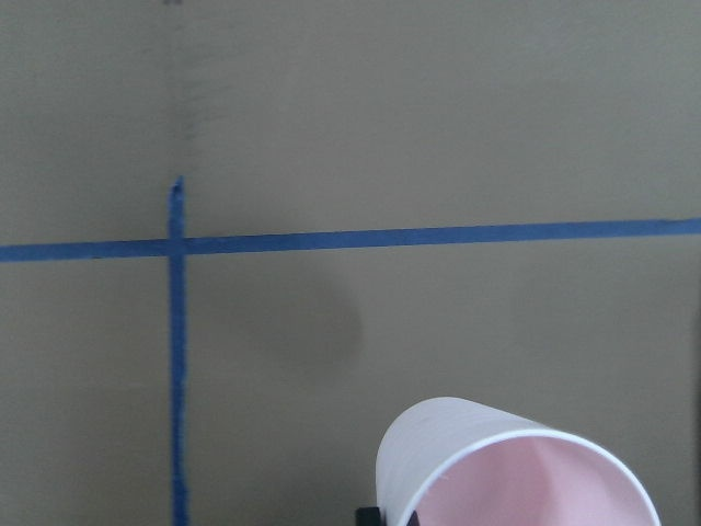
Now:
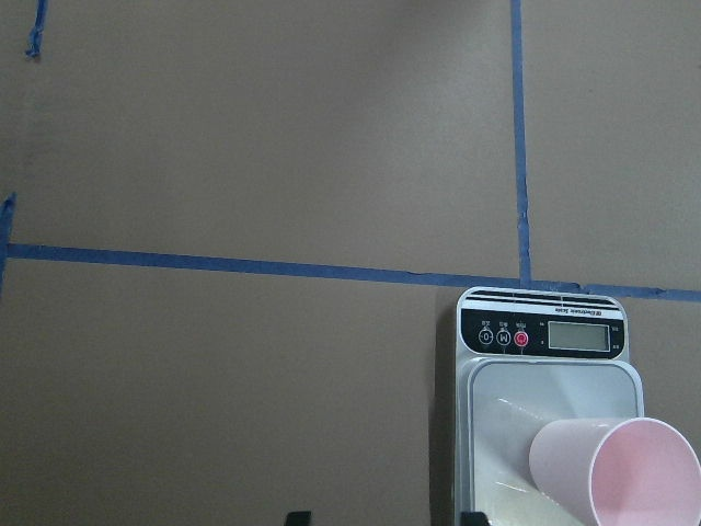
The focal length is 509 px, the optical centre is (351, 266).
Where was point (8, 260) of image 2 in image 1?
[188, 257]
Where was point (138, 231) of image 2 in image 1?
[329, 207]
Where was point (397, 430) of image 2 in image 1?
[663, 423]
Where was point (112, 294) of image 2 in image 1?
[310, 286]
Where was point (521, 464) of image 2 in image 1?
out of view
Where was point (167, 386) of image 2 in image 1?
[387, 389]
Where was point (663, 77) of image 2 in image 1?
out of view
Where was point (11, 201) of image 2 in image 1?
[179, 186]
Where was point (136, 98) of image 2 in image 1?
[303, 34]
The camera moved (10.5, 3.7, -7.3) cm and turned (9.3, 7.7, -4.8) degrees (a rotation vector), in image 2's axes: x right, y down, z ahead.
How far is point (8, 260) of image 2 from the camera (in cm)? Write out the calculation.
Match in image 1: (188, 257)
Lens distortion: small
With the camera's turn undone = (188, 257) rotated by (-9.3, -7.7, 4.8) degrees = (105, 324)
Disparity in x = 105 - 8 = 97 px
Pixels from centre = 105 - 351 = -246 px
Depth = (focal length * move right - pixels from centre * move ahead) / disparity = (509 * 10.5 - (-246) * (-7.3)) / 97 = (5344.5 - 1795.8) / 97 = 3548.7 / 97 = 36.6 cm
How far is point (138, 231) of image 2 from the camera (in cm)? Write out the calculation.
Match in image 1: (329, 207)
Lens distortion: small
With the camera's turn undone = (329, 207) rotated by (-9.3, -7.7, 4.8) degrees = (262, 285)
Disparity in x = 262 - 138 = 124 px
Pixels from centre = 262 - 351 = -89 px
Depth = (focal length * move right - pixels from centre * move ahead) / disparity = (509 * 10.5 - (-89) * (-7.3)) / 124 = (5344.5 - 649.7) / 124 = 4694.8 / 124 = 37.9 cm
